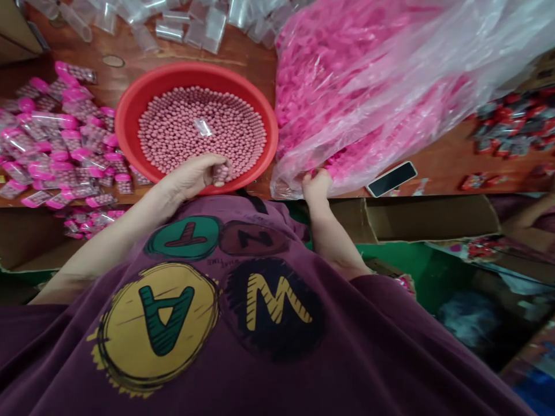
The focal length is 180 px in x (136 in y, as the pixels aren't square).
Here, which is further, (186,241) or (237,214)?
(237,214)

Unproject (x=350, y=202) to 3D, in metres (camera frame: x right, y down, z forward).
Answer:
(0.266, -0.027, 0.757)

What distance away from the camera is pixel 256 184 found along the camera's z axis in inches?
21.91

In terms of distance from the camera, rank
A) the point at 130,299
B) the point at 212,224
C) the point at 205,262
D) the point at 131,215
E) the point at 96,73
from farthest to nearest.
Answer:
the point at 96,73
the point at 131,215
the point at 212,224
the point at 205,262
the point at 130,299

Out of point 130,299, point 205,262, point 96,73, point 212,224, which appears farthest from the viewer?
point 96,73

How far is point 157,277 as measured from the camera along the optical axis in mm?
137

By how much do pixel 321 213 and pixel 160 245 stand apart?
34.7 centimetres

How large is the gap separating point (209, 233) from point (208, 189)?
0.798 feet

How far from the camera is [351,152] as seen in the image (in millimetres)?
527

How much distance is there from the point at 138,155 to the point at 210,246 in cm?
34.0

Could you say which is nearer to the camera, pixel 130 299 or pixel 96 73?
pixel 130 299

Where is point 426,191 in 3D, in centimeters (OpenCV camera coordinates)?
(53.7, -8.5, 79.4)

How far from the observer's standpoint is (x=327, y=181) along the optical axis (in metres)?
0.493

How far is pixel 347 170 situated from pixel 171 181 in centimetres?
49.0

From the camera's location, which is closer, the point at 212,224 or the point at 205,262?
the point at 205,262

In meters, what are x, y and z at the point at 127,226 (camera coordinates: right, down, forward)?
(-0.222, 0.038, 0.236)

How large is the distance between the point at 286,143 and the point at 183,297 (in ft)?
1.558

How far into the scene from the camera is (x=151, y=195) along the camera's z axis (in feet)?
0.822

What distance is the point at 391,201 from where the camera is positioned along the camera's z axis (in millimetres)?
1127

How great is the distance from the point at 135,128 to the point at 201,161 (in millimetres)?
235

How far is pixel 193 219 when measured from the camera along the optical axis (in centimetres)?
22.2

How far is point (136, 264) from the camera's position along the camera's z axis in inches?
5.52

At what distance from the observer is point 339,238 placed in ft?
1.307
